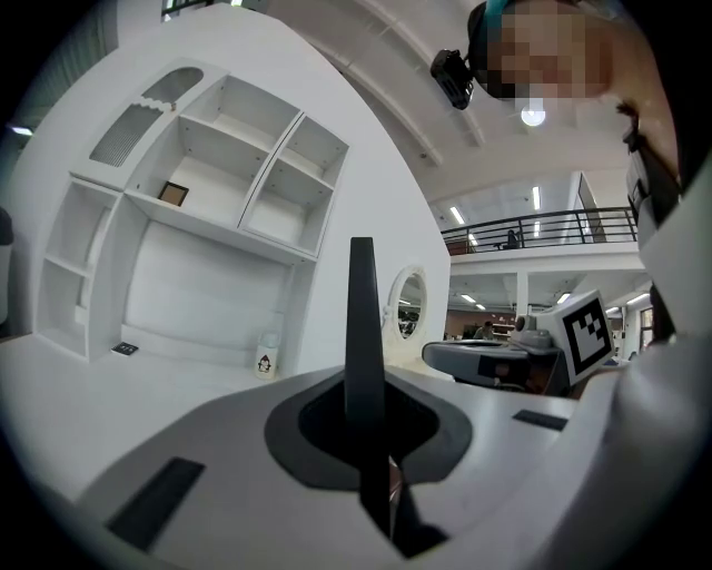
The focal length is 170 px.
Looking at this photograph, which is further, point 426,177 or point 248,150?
point 426,177

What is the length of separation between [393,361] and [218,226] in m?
1.126

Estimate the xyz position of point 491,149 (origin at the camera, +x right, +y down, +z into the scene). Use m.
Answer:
(3.678, -3.710, 3.160)

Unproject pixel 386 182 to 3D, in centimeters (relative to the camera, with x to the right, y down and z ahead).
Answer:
(23.4, -84.0, 125.6)

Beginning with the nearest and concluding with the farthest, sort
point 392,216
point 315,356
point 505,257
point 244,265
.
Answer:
point 244,265, point 315,356, point 392,216, point 505,257

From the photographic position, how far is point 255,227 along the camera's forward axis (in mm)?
658

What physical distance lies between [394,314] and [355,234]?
2.070ft

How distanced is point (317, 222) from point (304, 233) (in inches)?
5.28

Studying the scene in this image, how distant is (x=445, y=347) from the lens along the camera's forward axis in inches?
5.93

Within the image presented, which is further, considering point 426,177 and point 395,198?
point 426,177

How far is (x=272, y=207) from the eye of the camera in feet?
2.301

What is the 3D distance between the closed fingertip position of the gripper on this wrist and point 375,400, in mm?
51

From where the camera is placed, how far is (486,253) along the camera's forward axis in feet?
9.995

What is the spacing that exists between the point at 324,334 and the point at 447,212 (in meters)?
5.960

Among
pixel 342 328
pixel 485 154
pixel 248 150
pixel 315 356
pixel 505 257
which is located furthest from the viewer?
pixel 485 154

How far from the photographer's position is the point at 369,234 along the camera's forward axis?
112.3 centimetres

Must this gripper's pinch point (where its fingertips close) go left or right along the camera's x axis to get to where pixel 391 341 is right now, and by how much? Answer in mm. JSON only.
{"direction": "right", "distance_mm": 228}

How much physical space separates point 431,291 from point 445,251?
770 millimetres

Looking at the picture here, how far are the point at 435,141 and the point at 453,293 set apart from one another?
5.070 metres

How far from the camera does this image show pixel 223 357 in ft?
1.794

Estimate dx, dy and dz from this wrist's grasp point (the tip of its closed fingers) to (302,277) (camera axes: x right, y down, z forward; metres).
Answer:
(-0.244, -0.077, 0.572)

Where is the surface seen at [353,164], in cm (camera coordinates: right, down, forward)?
(-3.6, -83.7, 103.2)

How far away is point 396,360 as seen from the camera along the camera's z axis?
107.6cm

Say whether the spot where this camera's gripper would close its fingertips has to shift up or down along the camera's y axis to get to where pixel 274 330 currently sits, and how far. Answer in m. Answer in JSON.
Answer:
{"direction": "down", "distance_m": 0.165}

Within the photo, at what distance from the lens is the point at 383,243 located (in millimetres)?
1206

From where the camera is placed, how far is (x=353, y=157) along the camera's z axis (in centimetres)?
103.3

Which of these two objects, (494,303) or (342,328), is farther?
(494,303)
